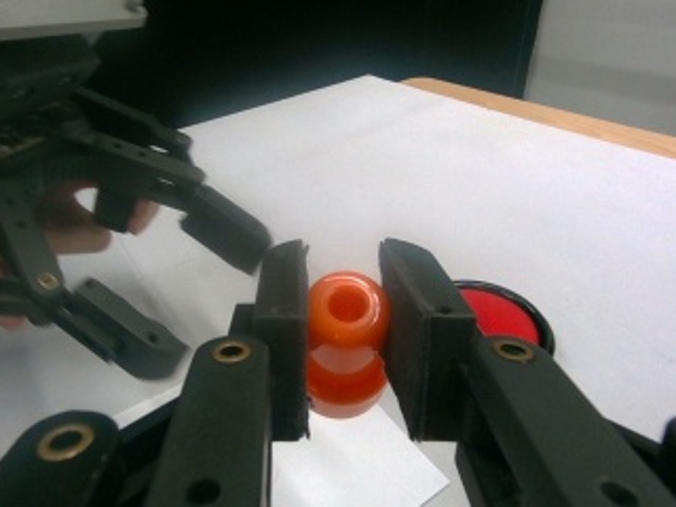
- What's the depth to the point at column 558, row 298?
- 25.7 centimetres
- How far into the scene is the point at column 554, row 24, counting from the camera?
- 155.1 centimetres
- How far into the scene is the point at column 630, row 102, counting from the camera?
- 150.0 centimetres
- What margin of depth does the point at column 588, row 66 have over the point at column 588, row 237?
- 124.0 centimetres
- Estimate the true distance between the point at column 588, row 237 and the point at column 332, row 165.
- 20.5 centimetres
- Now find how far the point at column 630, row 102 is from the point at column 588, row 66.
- 17.4 centimetres
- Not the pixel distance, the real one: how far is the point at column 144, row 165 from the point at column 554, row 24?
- 173.1 centimetres
